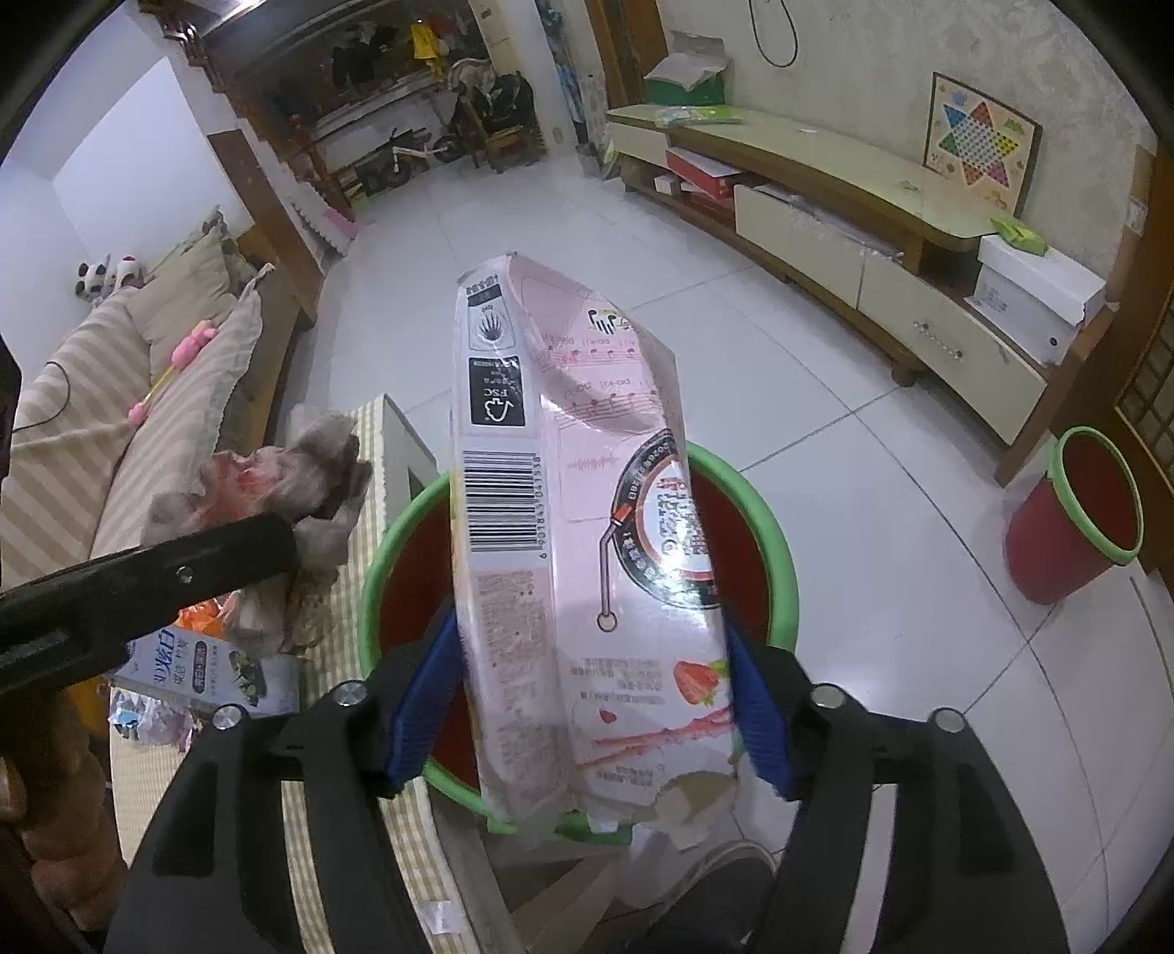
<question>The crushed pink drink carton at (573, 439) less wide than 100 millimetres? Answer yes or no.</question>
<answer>Yes</answer>
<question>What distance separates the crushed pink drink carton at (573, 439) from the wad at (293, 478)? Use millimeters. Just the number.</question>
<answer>125</answer>
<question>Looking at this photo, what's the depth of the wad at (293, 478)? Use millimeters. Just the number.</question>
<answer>150</answer>
